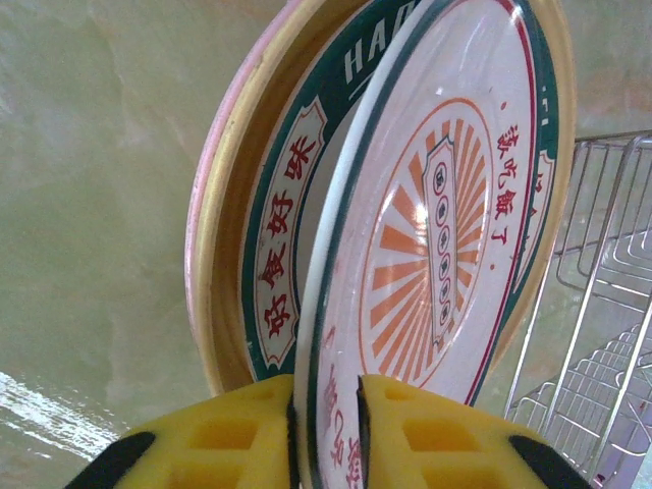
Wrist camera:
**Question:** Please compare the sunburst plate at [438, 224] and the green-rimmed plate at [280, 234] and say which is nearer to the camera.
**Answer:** the green-rimmed plate

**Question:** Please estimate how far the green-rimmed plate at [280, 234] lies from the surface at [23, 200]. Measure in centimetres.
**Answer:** around 6.5cm

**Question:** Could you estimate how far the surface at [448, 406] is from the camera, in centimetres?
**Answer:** around 7.2cm

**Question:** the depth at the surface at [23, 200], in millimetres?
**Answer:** around 100mm

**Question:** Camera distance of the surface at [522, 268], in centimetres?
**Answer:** around 21.1cm

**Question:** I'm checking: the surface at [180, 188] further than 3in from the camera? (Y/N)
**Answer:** Y

